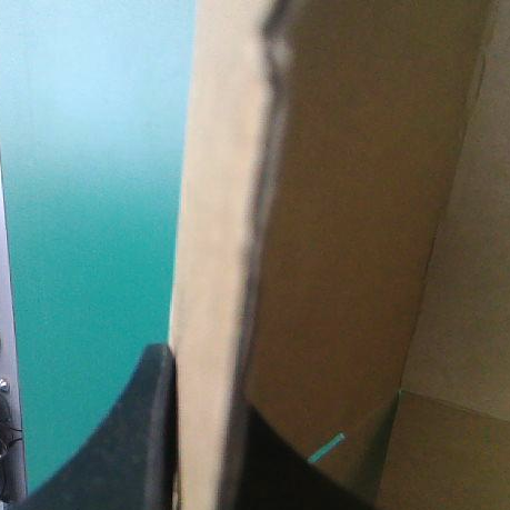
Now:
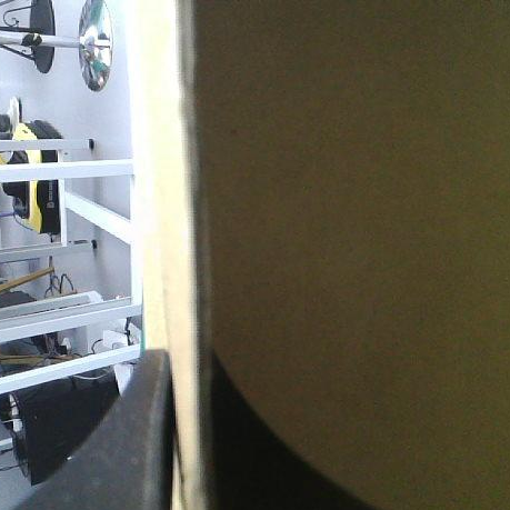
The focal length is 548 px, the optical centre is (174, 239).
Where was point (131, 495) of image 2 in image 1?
on the gripper
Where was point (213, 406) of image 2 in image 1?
on the gripper
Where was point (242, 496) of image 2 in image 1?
on the gripper
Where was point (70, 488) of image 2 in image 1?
on the gripper
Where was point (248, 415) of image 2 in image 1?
on the gripper
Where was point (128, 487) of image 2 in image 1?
on the gripper
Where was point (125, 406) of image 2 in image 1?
on the gripper
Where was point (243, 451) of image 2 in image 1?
on the gripper
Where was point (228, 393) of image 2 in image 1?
on the gripper
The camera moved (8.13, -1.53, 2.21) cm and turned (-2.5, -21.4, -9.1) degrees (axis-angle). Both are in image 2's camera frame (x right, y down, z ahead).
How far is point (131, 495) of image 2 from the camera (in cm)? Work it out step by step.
In image 1: it moves with the camera, so can't triangulate
Estimated depth ≈ 6.6 cm
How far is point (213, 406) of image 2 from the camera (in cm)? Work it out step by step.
In image 1: it moves with the camera, so can't triangulate
Estimated depth ≈ 8.9 cm
